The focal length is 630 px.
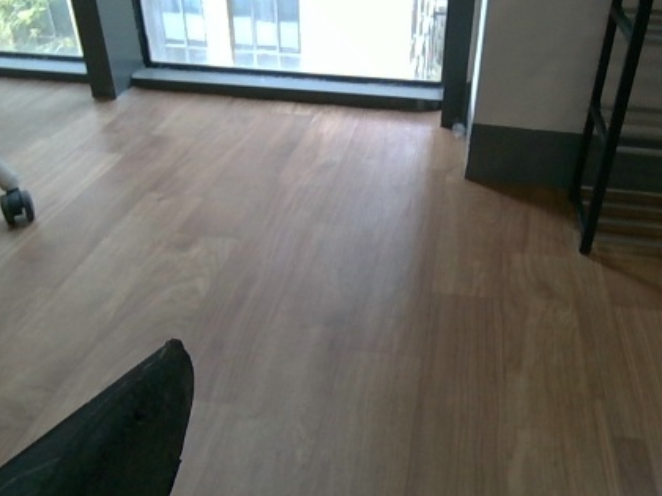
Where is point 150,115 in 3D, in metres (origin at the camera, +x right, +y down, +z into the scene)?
(-0.412, -0.305, 1.475)

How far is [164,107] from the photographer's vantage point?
1.511 meters

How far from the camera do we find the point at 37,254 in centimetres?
101.1

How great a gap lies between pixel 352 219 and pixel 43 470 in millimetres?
1001

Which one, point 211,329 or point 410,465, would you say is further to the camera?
point 211,329

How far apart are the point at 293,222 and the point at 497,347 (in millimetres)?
420

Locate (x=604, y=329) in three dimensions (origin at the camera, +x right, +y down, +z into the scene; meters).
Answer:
(0.366, 0.110, 0.816)

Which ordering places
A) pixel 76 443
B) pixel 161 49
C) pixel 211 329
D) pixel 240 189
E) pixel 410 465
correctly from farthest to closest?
pixel 161 49, pixel 240 189, pixel 211 329, pixel 410 465, pixel 76 443

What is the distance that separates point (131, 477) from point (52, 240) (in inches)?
41.26

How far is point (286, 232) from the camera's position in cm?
104.3

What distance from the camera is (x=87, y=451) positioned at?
0.249 ft

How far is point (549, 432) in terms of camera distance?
0.685 m

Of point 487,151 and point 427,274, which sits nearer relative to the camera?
point 427,274

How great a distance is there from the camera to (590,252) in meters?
0.961

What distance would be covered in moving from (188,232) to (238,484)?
499mm

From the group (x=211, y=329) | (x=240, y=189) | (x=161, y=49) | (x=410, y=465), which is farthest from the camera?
(x=161, y=49)

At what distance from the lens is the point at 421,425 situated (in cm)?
70.3

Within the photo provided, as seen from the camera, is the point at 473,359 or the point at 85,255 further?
the point at 85,255

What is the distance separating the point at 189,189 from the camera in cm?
117.3

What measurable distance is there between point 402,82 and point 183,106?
1.789ft

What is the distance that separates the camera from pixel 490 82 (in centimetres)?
112.4

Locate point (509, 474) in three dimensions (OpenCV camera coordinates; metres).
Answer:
(0.186, 0.236, 0.645)

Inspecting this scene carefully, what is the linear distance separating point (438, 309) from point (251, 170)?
1.729 feet
